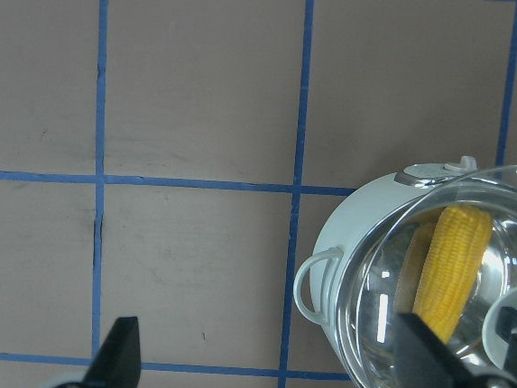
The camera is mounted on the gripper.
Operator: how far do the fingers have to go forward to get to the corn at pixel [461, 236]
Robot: Something like 254 mm.
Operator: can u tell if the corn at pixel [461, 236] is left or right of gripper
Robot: Right, I think.
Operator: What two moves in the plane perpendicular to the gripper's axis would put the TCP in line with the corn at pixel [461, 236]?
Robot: Move 218 mm to the right and 32 mm down.
